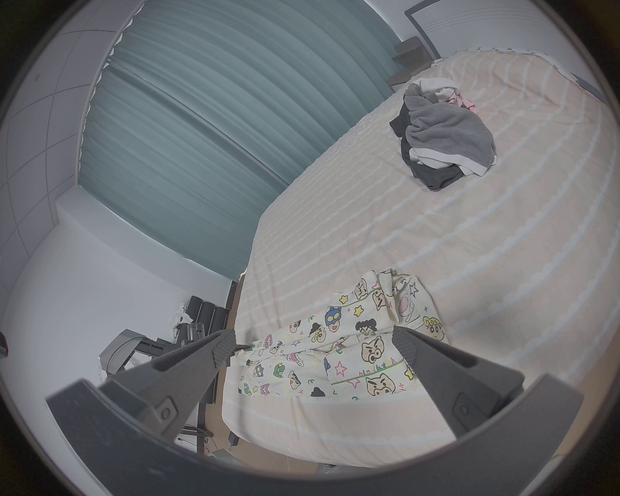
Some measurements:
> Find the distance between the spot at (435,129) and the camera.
29.2 cm
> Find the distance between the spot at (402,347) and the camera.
8.2 cm
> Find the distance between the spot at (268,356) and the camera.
41.4 cm
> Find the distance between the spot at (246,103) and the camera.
100.9 cm
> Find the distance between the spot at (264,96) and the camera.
99.0 cm
